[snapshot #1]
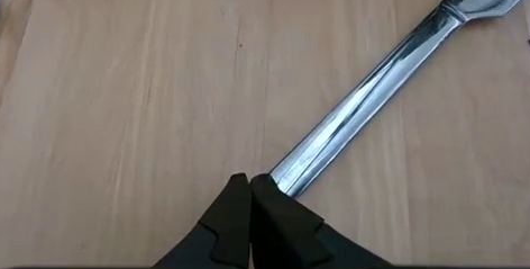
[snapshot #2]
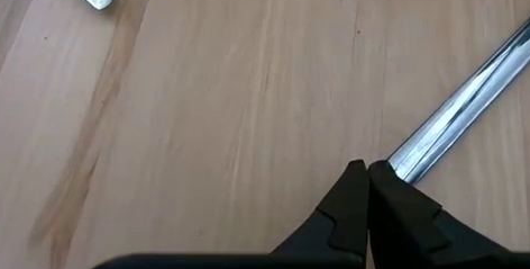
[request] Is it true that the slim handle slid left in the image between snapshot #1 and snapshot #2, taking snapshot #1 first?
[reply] no
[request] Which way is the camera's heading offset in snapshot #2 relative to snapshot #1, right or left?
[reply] left
